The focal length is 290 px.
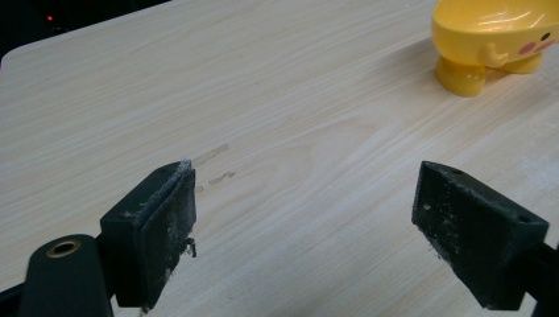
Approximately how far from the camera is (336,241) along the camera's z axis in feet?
0.547

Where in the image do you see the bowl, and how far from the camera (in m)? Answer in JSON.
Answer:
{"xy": [495, 40], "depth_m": 0.190}

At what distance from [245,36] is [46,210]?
24.5 cm

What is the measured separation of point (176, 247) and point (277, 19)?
12.64 inches

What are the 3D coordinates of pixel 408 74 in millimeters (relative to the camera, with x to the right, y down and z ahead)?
(117, -75, 256)

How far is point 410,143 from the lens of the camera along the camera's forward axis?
0.680 feet

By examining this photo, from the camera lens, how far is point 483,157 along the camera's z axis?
0.195 m

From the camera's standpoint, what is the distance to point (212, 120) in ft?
0.780

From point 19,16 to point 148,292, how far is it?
4.585ft

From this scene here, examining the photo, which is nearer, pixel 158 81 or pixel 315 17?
pixel 158 81

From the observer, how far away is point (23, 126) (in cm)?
25.3

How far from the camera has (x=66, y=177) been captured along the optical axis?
0.212m

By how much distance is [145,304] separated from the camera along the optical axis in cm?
7.0

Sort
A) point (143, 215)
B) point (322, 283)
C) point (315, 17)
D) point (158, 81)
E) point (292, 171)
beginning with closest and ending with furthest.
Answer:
point (143, 215)
point (322, 283)
point (292, 171)
point (158, 81)
point (315, 17)

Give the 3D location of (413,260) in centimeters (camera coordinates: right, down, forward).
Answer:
(7.5, 5.7, 15.7)

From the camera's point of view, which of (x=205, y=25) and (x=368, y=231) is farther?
(x=205, y=25)

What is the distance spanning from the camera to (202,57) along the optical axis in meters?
0.298

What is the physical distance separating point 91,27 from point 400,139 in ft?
1.303
